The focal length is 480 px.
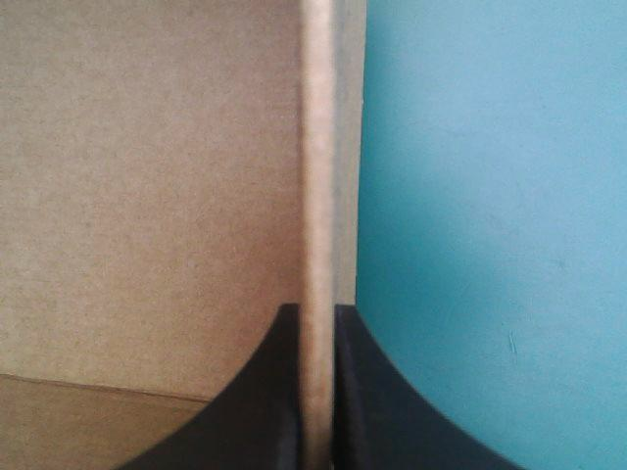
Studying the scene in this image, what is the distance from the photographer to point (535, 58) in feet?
0.63

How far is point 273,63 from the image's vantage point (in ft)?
0.56

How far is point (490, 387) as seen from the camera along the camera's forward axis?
0.649 ft

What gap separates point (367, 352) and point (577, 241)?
0.13 metres

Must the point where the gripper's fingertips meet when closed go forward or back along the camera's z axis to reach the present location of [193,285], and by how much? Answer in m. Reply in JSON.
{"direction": "forward", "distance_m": 0.066}

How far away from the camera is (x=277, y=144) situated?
0.574 ft

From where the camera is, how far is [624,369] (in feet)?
0.62

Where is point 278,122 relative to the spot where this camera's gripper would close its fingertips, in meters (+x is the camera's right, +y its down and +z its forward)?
(-0.013, -0.064, 0.052)

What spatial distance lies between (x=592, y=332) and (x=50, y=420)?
204mm

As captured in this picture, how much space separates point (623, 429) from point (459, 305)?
7.6cm

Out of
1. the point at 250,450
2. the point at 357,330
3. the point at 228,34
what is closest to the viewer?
the point at 250,450

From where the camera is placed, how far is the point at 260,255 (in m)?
0.18

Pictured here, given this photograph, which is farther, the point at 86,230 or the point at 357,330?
the point at 86,230

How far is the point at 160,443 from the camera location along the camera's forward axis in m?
0.07

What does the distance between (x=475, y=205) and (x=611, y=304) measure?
0.206 ft

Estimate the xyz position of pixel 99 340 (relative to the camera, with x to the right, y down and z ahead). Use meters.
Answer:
(-0.086, 0.051, 0.196)

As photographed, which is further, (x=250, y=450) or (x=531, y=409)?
(x=531, y=409)

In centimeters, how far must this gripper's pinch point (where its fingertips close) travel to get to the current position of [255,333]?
6.8

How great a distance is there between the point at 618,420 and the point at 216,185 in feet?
0.59

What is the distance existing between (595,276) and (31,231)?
0.747 feet

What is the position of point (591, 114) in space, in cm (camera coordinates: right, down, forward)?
(10.7, -3.8, 18.8)

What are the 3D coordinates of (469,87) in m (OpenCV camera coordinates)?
(0.064, -0.051, 0.197)

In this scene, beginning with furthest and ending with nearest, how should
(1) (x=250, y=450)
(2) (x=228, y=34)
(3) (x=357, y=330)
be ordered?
(2) (x=228, y=34) > (3) (x=357, y=330) > (1) (x=250, y=450)

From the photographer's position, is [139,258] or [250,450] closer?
[250,450]

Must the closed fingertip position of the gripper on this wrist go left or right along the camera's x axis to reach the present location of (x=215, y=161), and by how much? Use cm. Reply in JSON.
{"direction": "left", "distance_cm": 3.8}

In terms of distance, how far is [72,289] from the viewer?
7.83 inches

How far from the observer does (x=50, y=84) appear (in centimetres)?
19.6
